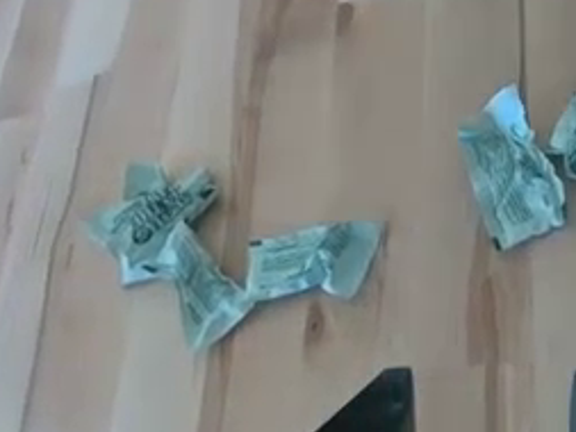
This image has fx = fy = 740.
What's the camera depth reading for the spot at pixel (x=315, y=30)? Measure in inches. Write numbers in words.
Fourteen inches.
Find the real distance, not the image one, between the spot at pixel (x=315, y=30) and the spot at pixel (x=461, y=255). Measure in inches. Write numbers in words.
Six inches.
Work out whether the spot at pixel (x=347, y=226) or the spot at pixel (x=561, y=369) is the more distant one.
The spot at pixel (x=347, y=226).
